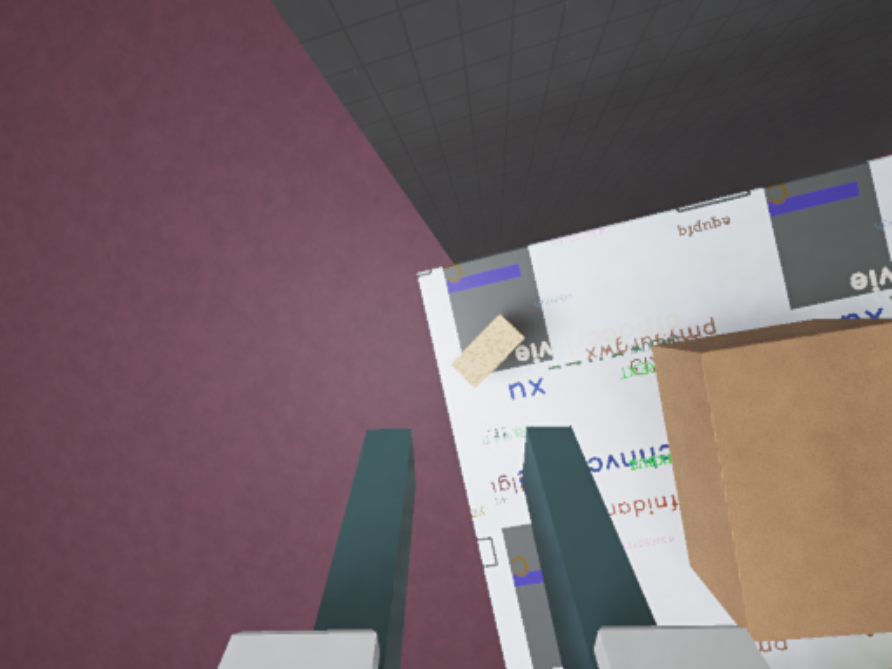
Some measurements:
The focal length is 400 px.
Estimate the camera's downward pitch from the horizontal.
83 deg
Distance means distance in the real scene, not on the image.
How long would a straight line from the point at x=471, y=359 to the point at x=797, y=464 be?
24.5 cm
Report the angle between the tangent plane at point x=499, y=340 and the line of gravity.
90 deg
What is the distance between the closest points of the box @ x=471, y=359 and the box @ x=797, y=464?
12.4 cm
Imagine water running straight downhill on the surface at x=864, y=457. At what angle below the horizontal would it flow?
0 deg
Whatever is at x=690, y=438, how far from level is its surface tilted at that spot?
90 deg
